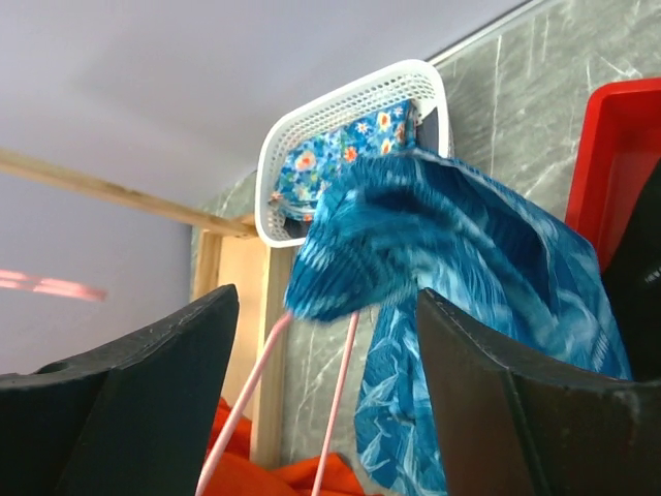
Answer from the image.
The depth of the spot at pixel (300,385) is 68 centimetres.
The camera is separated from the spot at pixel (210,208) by 97 centimetres.
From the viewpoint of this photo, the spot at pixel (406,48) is 63 centimetres away.
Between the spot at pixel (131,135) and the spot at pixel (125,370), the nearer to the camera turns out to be the spot at pixel (125,370).
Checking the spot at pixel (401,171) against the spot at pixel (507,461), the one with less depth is the spot at pixel (507,461).
